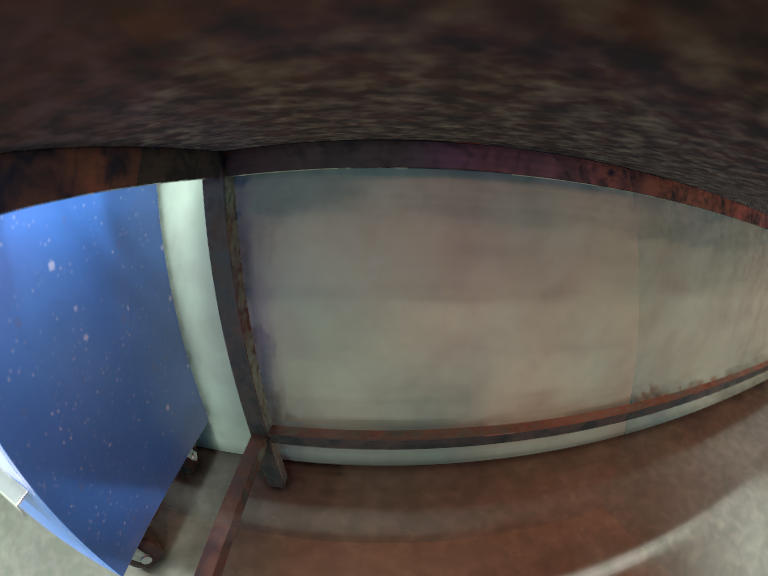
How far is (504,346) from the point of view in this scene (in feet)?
2.03

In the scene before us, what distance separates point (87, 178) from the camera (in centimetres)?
17.5

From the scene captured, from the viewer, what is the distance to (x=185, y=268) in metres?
0.56

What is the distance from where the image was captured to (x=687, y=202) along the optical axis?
42.2cm

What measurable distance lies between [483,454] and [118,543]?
2.697 ft

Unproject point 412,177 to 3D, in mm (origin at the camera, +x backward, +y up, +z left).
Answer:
(-511, 181, -47)

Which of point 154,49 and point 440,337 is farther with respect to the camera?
point 440,337

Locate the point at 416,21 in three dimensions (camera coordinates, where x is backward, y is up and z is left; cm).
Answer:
(-7.6, 8.1, -1.0)

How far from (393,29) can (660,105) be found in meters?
0.14

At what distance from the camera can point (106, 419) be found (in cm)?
35.0

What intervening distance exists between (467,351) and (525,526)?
43.2 centimetres

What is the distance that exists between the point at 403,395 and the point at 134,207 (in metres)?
0.64

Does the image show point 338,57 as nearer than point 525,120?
Yes

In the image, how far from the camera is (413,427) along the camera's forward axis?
690mm

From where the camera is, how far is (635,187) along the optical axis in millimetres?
420

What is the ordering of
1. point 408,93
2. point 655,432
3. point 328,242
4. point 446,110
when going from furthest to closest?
point 655,432 → point 328,242 → point 446,110 → point 408,93

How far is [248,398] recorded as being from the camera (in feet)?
1.81

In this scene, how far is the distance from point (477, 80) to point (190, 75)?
0.13 m

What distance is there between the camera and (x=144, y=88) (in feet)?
0.33

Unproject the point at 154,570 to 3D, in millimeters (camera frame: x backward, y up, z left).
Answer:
(-363, -581, 472)

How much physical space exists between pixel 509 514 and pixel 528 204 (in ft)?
2.16

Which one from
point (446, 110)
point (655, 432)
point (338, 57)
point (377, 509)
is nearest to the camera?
point (338, 57)

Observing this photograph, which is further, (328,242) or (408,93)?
(328,242)
